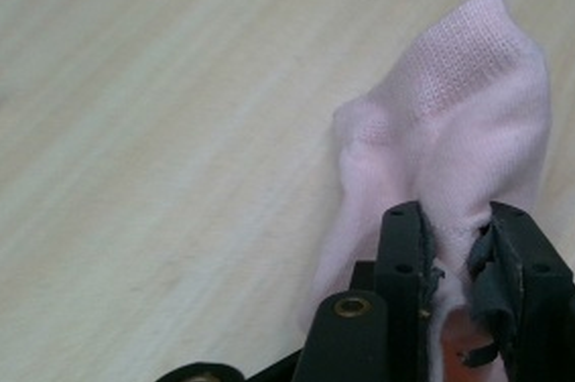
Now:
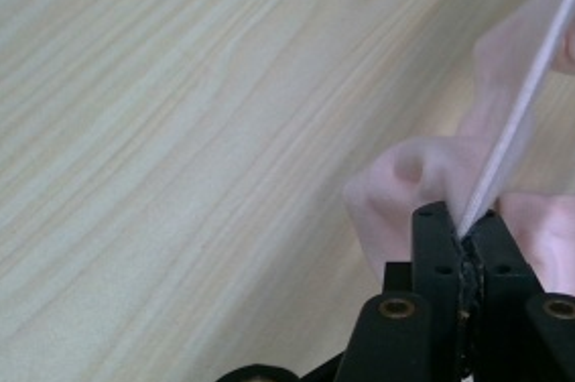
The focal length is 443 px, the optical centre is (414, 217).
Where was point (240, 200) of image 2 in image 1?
[19, 128]
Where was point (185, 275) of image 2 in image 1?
out of view
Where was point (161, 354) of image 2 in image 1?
out of view
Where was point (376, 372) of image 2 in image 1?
on the gripper
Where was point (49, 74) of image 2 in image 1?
out of view
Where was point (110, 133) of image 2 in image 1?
out of view
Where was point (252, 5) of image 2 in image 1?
out of view
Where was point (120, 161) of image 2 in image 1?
out of view
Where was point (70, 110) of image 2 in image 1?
out of view
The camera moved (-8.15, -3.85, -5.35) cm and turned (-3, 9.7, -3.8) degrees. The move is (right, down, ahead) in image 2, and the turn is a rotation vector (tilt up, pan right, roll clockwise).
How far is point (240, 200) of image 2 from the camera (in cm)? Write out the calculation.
Match in image 1: (19, 128)
Lens distortion: small
Corrected for the turn = (19, 128) rotated by (3, -9.7, 3.8) degrees = (-140, 49)
Shift in x = -140 - 240 = -380 px
Pixels from centre = -140 - 414 = -554 px
Depth = (focal length × move right - pixels from centre × move ahead) / shift = (443 × (-8.15) - (-554) × (-5.35)) / (-380) = (-3610.45 - 2963.9) / (-380) = -6574.35 / (-380) = 17.3 cm
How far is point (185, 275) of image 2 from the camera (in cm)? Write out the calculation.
Match in image 1: out of view, so can't triangulate
Estimated depth ≈ 15.9 cm
